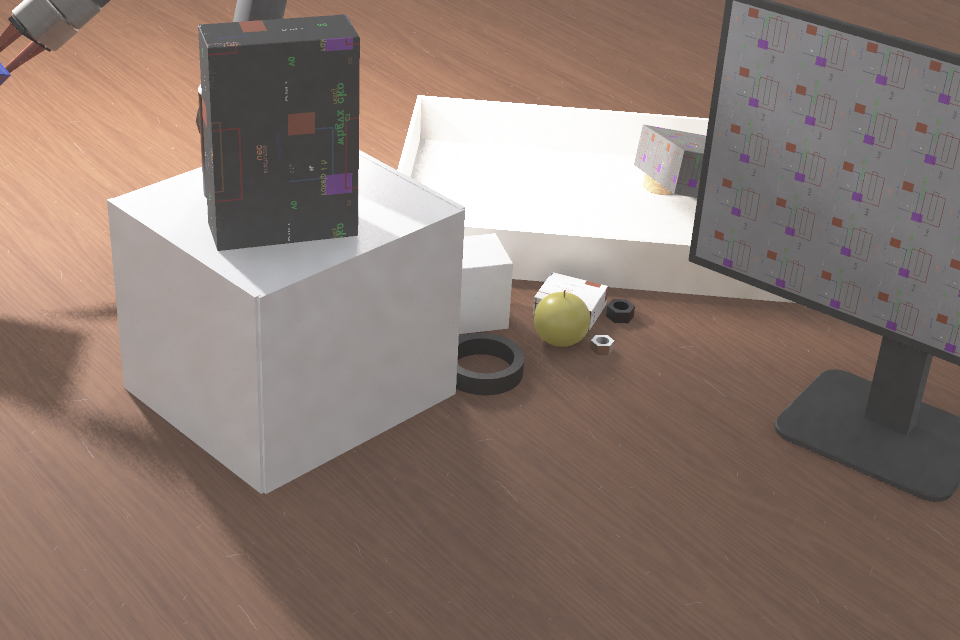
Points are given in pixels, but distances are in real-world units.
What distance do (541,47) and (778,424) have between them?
3.773ft

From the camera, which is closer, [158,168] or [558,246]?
[558,246]

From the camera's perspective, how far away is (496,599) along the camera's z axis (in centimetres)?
157.1

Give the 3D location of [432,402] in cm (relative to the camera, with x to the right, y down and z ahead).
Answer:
(-5.7, 9.8, 184.2)

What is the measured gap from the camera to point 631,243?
2055 millimetres

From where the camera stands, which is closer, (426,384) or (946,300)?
(946,300)

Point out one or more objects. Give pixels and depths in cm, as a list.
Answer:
- nut [620, 311]: 201.1 cm

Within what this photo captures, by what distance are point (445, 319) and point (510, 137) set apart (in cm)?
69.7

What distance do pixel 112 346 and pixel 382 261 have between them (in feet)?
1.444

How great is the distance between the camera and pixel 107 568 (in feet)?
5.186

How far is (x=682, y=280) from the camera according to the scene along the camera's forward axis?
2079 millimetres

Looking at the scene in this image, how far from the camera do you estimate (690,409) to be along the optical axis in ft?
6.120

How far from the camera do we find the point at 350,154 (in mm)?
1613

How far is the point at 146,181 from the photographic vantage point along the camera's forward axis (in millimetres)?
2278

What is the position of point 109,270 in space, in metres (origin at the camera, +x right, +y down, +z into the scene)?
(-0.494, -0.066, 2.065)

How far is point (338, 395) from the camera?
67.31 inches

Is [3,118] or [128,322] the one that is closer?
[128,322]

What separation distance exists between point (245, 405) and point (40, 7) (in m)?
0.582
